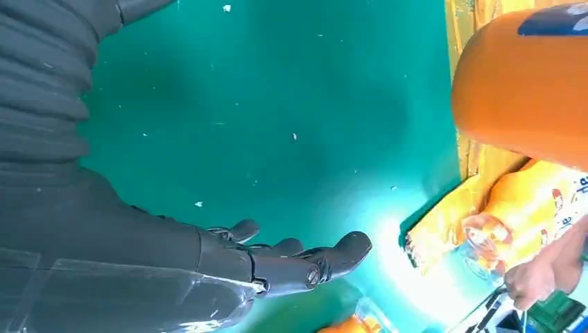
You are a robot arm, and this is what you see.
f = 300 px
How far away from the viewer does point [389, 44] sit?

Close to 245 millimeters.

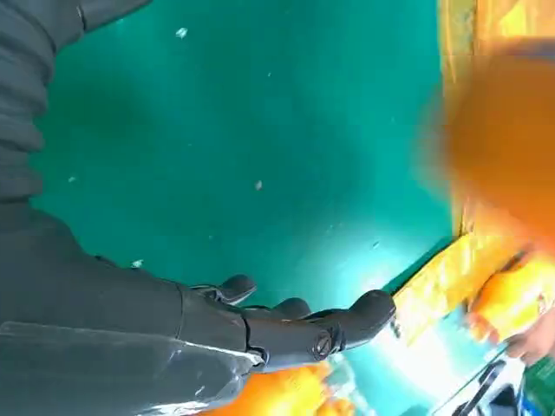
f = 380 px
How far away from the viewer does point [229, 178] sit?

Close to 240 millimeters.

